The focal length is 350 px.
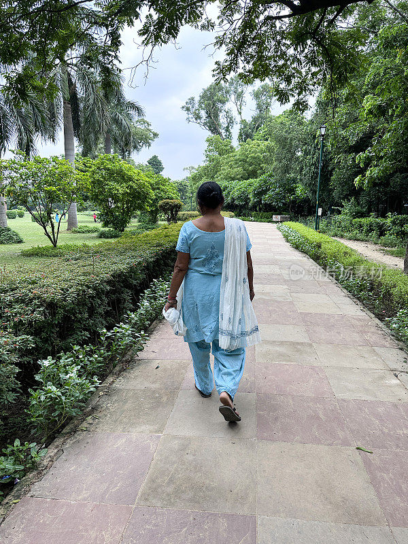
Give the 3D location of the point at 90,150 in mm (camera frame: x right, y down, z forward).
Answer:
(-7899, -8418, 24000)

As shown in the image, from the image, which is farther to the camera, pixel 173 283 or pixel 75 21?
pixel 75 21

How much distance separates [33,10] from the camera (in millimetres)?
4996

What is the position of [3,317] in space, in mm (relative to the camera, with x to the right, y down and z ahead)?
(-1533, 345, 2641)

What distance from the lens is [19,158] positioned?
11891 millimetres

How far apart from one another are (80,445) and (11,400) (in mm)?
522

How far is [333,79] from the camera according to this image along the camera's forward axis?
6.95 meters

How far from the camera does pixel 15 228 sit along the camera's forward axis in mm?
24547

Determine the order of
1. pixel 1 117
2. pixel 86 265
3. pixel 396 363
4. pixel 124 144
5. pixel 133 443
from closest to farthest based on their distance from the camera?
pixel 133 443
pixel 396 363
pixel 86 265
pixel 1 117
pixel 124 144

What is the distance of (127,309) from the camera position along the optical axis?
15.1ft

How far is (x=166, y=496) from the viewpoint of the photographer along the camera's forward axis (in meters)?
1.83

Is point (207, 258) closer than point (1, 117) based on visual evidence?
Yes

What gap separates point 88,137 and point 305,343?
22.5 metres

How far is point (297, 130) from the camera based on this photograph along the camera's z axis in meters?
22.5

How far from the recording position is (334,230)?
18.2 meters

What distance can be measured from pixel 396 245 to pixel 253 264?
317 inches

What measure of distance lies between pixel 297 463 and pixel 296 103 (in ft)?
24.9

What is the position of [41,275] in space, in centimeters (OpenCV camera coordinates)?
(-168, 4, 359)

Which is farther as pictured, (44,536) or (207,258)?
(207,258)

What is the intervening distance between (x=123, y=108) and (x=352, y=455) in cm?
2933

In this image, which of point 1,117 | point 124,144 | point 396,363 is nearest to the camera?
point 396,363

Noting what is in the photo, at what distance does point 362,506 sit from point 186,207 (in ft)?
193

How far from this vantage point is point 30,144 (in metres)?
18.6
